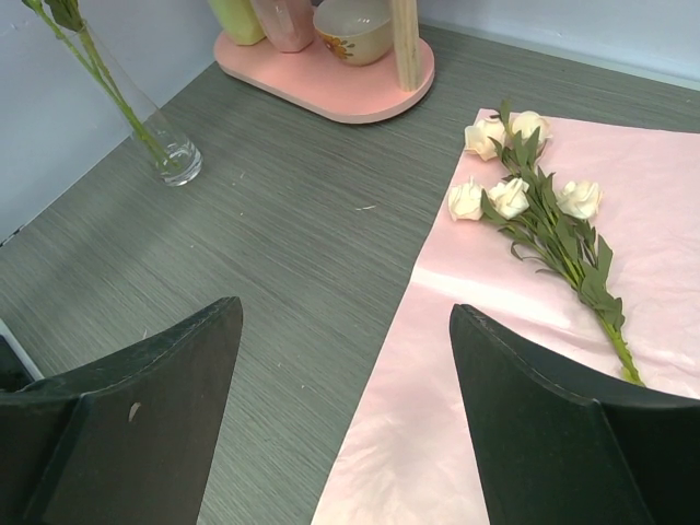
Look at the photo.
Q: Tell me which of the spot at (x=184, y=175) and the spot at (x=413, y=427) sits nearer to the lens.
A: the spot at (x=413, y=427)
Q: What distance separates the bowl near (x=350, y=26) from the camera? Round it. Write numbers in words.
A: fifty-four centimetres
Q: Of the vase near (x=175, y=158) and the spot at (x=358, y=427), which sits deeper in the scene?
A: the vase near (x=175, y=158)
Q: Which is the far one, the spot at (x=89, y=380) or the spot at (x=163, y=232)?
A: the spot at (x=163, y=232)
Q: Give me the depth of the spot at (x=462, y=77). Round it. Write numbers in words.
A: fifty-eight centimetres
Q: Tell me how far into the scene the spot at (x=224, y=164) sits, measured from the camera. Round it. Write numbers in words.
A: fifty-nine centimetres
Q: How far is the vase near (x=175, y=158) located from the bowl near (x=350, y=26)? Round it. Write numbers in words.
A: twenty-nine centimetres
